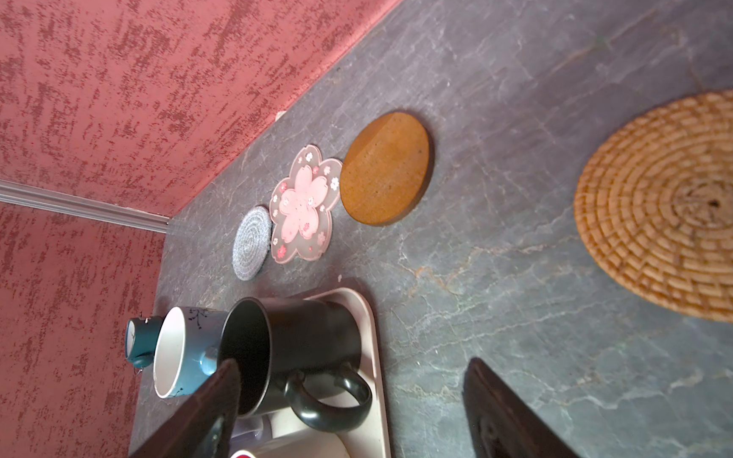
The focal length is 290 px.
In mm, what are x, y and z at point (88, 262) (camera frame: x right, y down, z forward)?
(-690, 78, 665)

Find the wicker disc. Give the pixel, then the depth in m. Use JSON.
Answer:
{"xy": [672, 205], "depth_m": 0.160}

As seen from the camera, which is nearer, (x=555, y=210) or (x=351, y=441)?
(x=555, y=210)

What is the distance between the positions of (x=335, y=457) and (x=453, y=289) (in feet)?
0.523

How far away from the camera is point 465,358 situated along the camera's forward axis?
212mm

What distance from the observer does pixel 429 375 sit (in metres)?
0.226

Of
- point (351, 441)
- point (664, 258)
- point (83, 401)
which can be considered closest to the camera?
point (664, 258)

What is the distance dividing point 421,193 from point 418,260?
5.5 centimetres

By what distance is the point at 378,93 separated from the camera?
0.325 m

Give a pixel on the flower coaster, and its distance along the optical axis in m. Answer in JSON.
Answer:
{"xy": [304, 205], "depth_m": 0.368}

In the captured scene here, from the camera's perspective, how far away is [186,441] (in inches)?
2.58

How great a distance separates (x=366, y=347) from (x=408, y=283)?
0.068 meters

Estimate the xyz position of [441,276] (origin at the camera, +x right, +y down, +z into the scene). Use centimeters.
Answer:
(5.9, 3.5, 23.5)

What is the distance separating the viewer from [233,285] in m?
0.454

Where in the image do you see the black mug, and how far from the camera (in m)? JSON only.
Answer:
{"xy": [315, 338], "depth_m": 0.229}

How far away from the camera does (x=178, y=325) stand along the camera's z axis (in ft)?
1.027

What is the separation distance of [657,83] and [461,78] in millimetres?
128

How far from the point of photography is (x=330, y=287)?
1.029ft

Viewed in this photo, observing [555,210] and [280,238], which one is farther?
[280,238]

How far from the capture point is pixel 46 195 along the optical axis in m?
0.618
